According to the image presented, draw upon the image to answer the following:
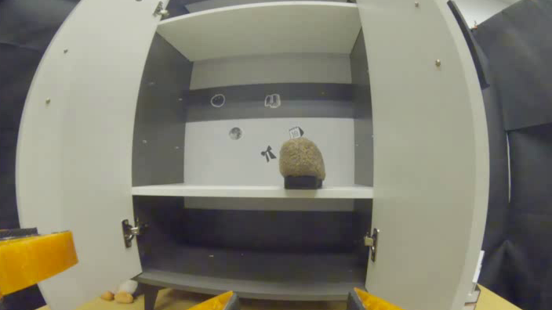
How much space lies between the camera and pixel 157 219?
53.3 cm

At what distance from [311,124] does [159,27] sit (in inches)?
20.28

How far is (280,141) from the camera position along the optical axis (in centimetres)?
68.5

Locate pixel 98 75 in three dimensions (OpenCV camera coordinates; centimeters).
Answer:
(-30.9, -17.6, 33.4)

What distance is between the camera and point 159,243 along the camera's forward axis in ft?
1.723

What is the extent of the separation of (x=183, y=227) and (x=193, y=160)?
0.225 metres

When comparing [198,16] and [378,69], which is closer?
[378,69]

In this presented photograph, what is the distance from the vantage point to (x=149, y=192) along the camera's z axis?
0.436 meters

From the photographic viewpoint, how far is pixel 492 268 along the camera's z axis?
0.679m

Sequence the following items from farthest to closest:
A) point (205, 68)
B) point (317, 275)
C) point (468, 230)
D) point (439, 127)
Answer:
point (205, 68), point (317, 275), point (439, 127), point (468, 230)

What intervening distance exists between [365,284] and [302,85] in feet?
1.938

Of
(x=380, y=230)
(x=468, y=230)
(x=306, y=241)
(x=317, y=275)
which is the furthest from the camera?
(x=306, y=241)

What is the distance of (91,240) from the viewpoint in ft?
1.006

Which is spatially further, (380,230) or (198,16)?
(198,16)

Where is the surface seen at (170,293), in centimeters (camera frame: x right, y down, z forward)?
(-29.5, 40.4, 53.1)

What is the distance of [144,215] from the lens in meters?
0.483

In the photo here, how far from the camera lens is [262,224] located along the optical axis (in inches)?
26.16

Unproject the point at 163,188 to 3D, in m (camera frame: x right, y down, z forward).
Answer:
(-0.211, 0.063, 0.431)

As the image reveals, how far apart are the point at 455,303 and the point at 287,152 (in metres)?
0.312

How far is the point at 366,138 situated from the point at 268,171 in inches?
11.38

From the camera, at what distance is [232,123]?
2.321 ft

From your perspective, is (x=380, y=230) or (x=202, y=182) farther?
(x=202, y=182)

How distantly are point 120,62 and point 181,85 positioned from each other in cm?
29.2
